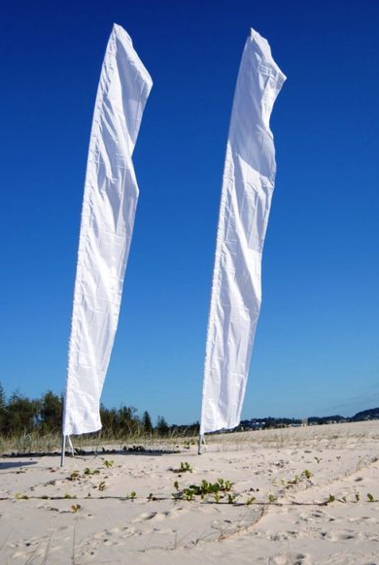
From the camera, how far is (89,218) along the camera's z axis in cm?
1202

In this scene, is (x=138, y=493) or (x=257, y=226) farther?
(x=257, y=226)

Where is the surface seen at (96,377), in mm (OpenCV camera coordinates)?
(-1825, 1864, 11722)

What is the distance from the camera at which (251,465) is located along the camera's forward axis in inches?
412

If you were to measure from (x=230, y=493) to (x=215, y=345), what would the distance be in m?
5.37

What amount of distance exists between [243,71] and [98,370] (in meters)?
8.13

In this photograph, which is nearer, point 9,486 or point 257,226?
point 9,486

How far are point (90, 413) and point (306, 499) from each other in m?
5.27

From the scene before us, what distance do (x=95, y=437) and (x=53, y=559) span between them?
13.7 metres

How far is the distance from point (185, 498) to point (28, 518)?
6.43 ft

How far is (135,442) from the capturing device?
16678 mm

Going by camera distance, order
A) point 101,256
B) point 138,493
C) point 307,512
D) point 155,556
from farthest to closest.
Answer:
point 101,256 > point 138,493 > point 307,512 > point 155,556

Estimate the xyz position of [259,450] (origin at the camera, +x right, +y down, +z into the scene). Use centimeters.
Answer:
(155, 372, 1312)

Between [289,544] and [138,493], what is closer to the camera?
[289,544]

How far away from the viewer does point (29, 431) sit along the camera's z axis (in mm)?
21274

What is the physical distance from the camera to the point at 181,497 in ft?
25.0

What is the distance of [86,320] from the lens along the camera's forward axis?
38.2 feet

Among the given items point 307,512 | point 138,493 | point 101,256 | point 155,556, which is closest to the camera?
point 155,556

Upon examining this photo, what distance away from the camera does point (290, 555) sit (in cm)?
504

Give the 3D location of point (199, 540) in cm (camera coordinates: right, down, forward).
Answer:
(10, 242, 555)

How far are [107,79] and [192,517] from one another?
9762mm

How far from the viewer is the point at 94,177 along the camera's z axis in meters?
12.3

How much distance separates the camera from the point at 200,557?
5.01 m
